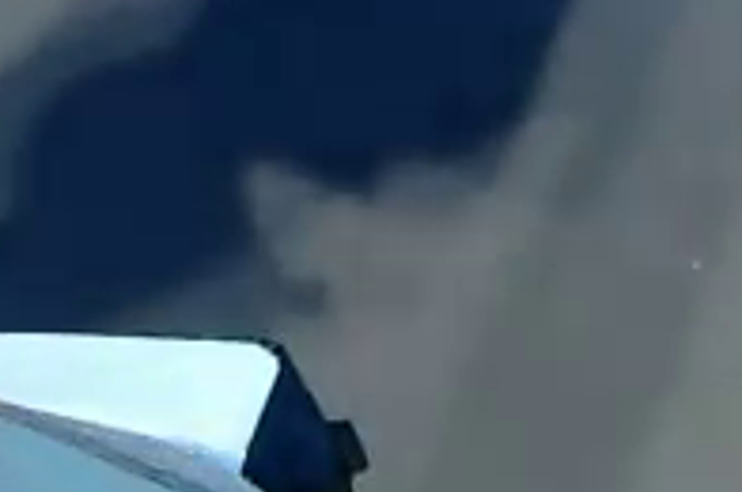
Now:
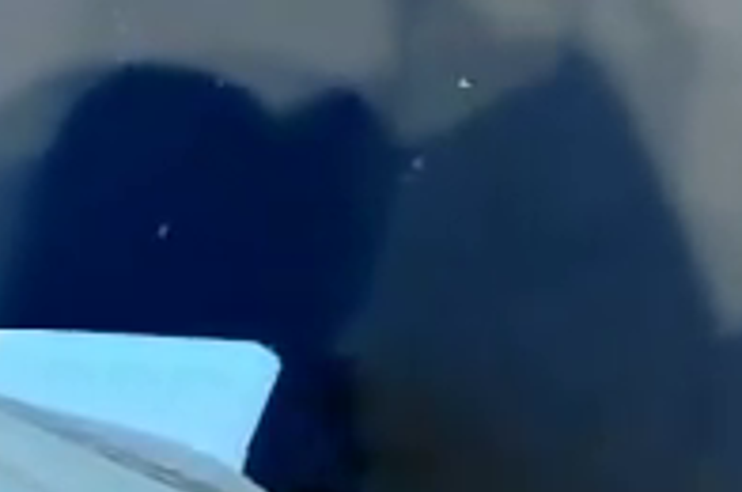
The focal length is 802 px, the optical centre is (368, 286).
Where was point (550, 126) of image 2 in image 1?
out of view
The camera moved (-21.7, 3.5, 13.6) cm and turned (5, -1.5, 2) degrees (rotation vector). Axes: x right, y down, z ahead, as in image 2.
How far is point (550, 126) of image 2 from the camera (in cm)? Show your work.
Same point in image 1: out of view, so can't triangulate
Depth ≈ 15.8 cm
